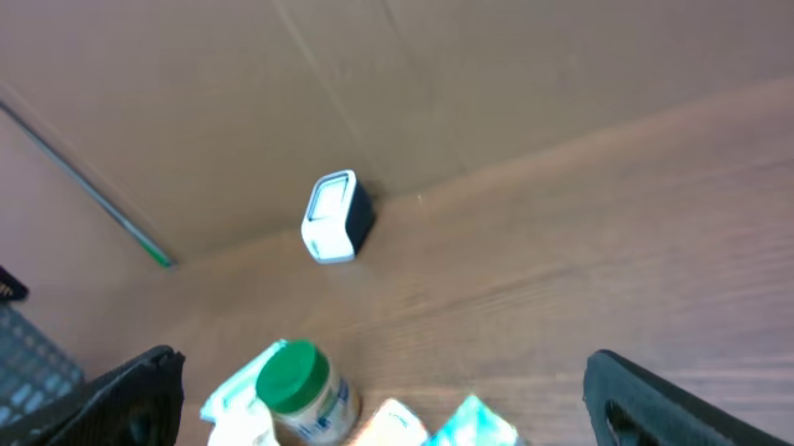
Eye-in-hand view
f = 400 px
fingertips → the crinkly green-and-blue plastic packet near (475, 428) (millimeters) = 242
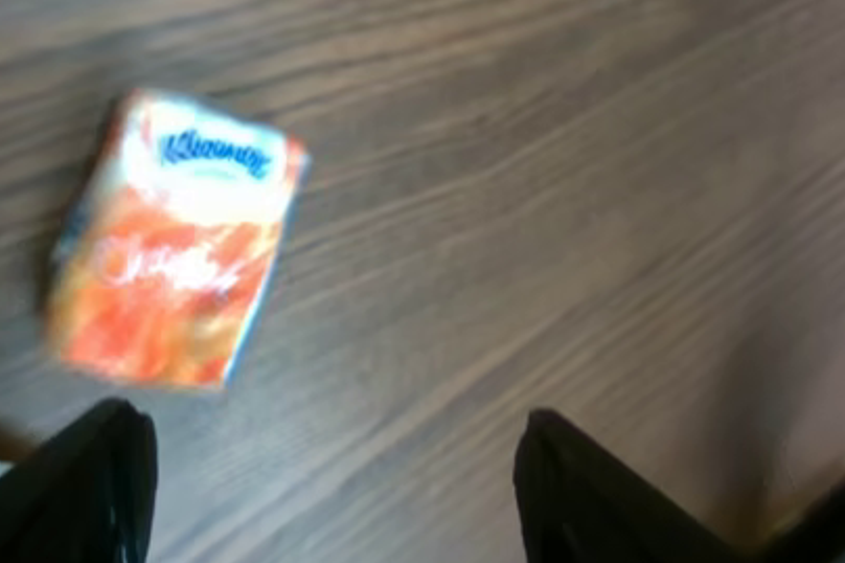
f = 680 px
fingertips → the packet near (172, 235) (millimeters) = 88
